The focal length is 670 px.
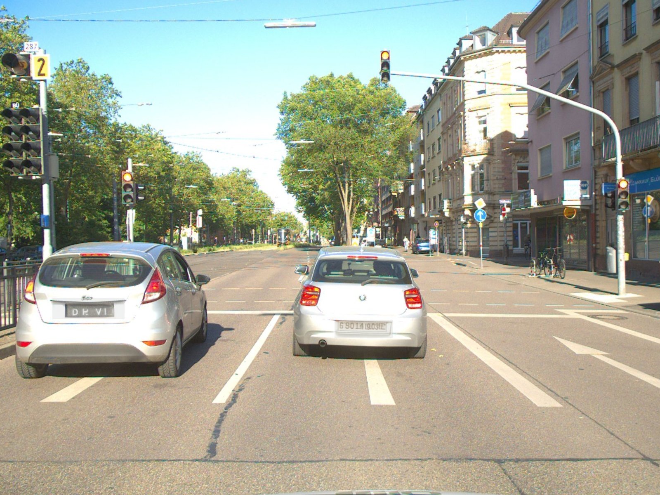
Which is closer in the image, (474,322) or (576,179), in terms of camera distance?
(474,322)

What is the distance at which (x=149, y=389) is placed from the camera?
272 inches

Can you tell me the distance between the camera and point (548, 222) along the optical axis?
35127 mm

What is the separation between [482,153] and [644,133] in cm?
2923

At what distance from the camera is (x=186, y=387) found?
22.9 ft

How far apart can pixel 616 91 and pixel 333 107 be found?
40.8m

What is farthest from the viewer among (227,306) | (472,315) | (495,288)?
(495,288)

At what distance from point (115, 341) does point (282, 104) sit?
209 ft

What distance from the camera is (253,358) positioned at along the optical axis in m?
8.70

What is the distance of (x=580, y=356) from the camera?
9.02 m

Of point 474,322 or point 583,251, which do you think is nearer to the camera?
point 474,322

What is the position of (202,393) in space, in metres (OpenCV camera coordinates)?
(-1.28, 1.39, 6.75)

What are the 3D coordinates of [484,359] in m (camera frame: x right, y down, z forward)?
(2.04, 1.41, 8.71)

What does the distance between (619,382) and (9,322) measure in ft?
31.3

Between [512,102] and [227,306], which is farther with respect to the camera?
[512,102]

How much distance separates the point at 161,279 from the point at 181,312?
1.31 feet

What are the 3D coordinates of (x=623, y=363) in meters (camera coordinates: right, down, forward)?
(3.82, 1.43, 8.54)

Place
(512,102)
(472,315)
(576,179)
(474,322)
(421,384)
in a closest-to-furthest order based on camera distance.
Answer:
(421,384), (474,322), (472,315), (576,179), (512,102)

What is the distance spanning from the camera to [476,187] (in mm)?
52308

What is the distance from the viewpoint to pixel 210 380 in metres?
7.37

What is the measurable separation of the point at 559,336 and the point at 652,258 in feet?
50.9

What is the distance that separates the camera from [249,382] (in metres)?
7.21

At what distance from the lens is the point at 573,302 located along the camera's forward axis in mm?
16768
